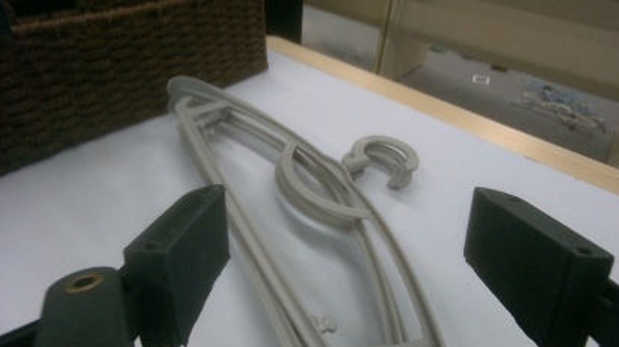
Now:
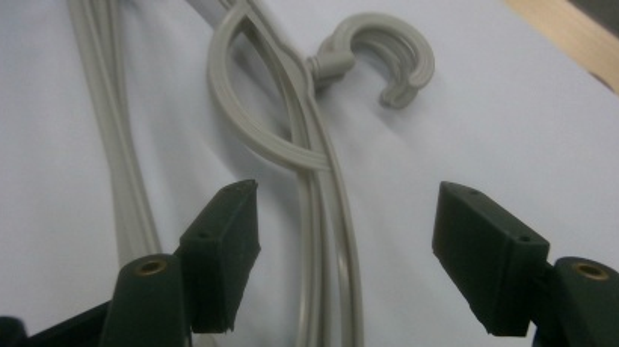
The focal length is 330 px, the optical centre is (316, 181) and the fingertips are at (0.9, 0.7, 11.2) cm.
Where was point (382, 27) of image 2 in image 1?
[380, 142]
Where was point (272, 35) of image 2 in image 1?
[315, 153]
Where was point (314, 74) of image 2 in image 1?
[348, 168]
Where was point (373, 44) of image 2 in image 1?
[376, 154]
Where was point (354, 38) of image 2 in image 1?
[364, 150]
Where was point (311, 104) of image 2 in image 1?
[351, 183]
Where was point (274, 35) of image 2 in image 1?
[316, 153]
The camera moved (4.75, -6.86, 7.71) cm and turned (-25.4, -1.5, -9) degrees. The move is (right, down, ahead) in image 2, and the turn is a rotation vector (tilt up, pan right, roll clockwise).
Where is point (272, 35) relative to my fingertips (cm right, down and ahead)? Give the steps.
In image 1: (315, 153)
Lens distortion: small
With the camera's turn undone = (315, 153) rotated by (25.4, 1.5, 9) degrees = (342, -10)
Parallax in x = 342 − 272 = 70 px
Pixels from centre = 342 − 316 = 26 px
Depth = (focal length × move right − pixels from centre × move ahead) ÷ parallax = (330 × 4.75 − 26 × 7.71) ÷ 70 = (1567.5 − 200.46) ÷ 70 = 1367.04 ÷ 70 = 19.5 cm
Right of the camera = (x − centre x) × depth ÷ focal length = (272 − 316) × 19.5 ÷ 330 = -2.6 cm
Down from the camera = (y − centre y) × depth ÷ focal length = (35 − 181) × 19.5 ÷ 330 = -8.6 cm
From the fingertips = (right, down, depth) − fingertips = (-2.6, -8.6, 19.5) − (0.9, 0.7, 11.2) = (-3.5, -9.3, 8.3) cm
Between the fingers? no
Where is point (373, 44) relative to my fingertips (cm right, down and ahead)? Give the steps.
In image 1: (376, 154)
Lens distortion: small
With the camera's turn undone = (376, 154) rotated by (25.4, 1.5, 9) degrees = (411, 3)
Parallax in y = 3 − 44 = -41 px
Pixels from centre = 3 − 181 = -178 px
Depth = (focal length × move down − pixels from centre × move ahead) ÷ parallax = (330 × (-6.86) − (-178) × 7.71) ÷ (-41) = (-2263.8 − (-1372.38)) ÷ (-41) = -891.42 ÷ (-41) = 21.7 cm
Right of the camera = (x − centre x) × depth ÷ focal length = (373 − 316) × 21.7 ÷ 330 = 3.7 cm
Down from the camera = (y − centre y) × depth ÷ focal length = (44 − 181) × 21.7 ÷ 330 = -9.0 cm
From the fingertips = (right, down, depth) − fingertips = (3.7, -9.0, 21.7) − (0.9, 0.7, 11.2) = (2.8, -9.7, 10.5) cm
Between the fingers? no
